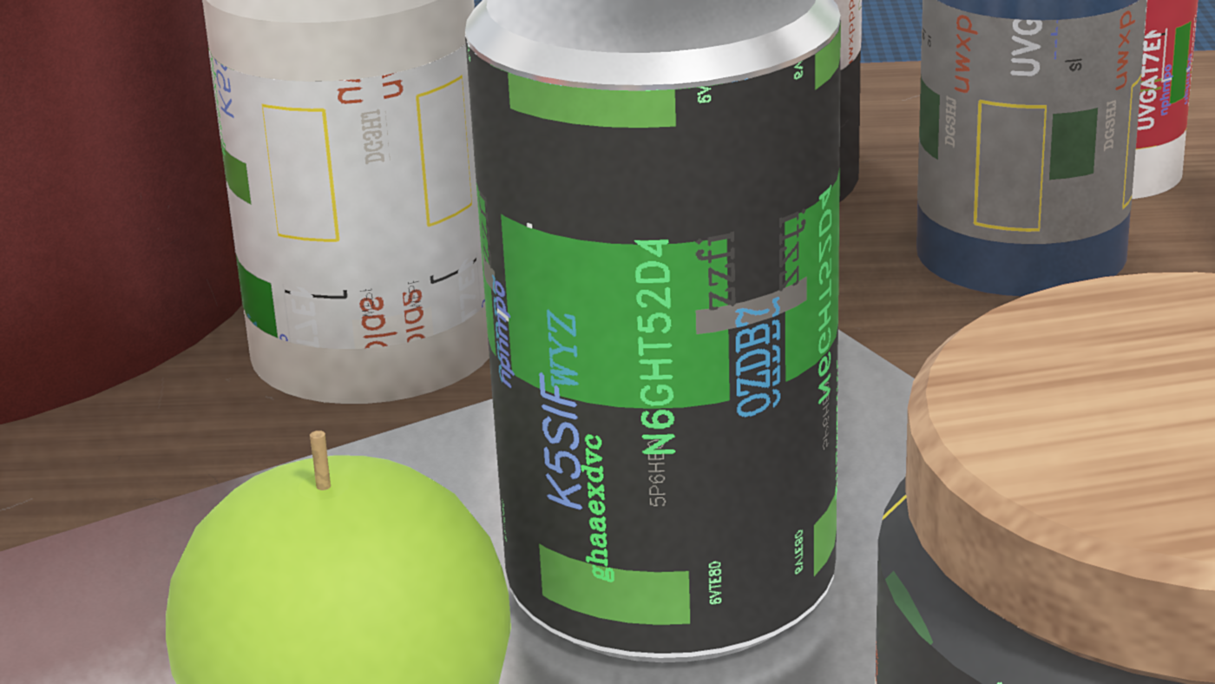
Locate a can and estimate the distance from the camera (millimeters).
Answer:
(661, 312), 372 millimeters

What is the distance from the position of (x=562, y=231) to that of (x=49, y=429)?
19.9 centimetres

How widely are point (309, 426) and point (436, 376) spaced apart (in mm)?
34

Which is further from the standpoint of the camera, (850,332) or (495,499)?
(850,332)

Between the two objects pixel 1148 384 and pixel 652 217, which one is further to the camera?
pixel 652 217

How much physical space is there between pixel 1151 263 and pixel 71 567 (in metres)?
0.292

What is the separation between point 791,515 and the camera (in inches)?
15.79

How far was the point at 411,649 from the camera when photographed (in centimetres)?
35.3

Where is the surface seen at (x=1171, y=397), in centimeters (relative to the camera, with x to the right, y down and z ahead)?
(6.3, 0.6, 24.3)

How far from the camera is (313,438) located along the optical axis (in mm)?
361

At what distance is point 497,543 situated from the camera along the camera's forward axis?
0.450m

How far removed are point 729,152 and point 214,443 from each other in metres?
0.194

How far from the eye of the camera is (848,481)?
466 millimetres

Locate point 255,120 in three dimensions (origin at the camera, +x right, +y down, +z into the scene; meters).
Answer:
(-0.081, -0.051, 0.495)

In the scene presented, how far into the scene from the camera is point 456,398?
523 mm

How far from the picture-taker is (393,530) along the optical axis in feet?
1.179

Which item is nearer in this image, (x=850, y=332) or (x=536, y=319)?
(x=536, y=319)

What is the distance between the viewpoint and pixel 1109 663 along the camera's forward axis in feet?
0.729
